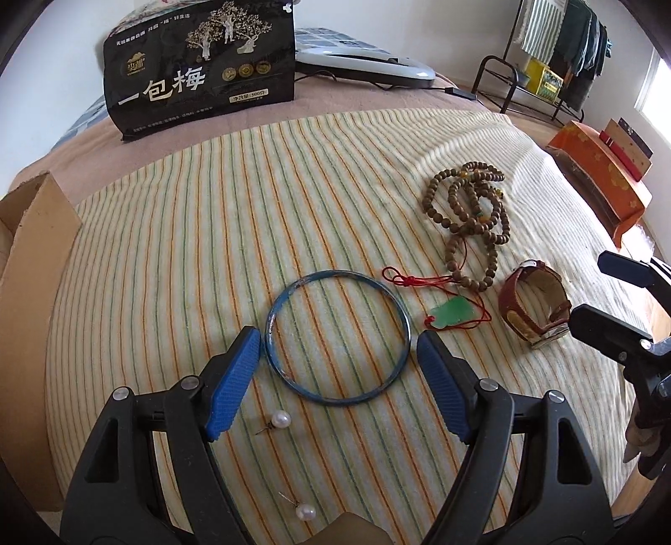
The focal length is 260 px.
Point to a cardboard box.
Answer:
[29, 268]

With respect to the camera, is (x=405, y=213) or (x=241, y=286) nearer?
(x=241, y=286)

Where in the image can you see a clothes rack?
[558, 46]

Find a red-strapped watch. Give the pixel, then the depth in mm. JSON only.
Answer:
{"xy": [533, 306], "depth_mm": 138}

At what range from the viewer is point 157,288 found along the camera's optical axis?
4.89 inches

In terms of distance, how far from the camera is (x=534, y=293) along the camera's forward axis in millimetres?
144

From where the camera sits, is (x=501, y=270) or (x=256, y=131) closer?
(x=501, y=270)

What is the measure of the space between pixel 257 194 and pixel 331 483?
175mm

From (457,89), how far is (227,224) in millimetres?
452

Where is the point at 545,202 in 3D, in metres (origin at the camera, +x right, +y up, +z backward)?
(0.227, 0.068, -0.206)

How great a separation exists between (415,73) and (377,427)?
434mm

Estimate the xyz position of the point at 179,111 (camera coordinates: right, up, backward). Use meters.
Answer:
(-0.181, 0.177, -0.219)

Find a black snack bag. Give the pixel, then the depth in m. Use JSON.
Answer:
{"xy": [201, 71], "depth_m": 0.199}

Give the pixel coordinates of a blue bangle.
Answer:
[338, 338]

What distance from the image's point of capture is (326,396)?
0.106 meters

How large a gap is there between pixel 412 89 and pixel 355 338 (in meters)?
0.390

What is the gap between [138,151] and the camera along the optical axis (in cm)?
20.3

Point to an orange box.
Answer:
(604, 168)

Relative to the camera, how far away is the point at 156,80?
180 mm

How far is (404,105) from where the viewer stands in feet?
0.928

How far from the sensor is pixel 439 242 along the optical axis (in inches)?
6.16

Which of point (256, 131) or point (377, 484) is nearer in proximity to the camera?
point (377, 484)

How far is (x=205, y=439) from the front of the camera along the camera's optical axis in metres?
0.052
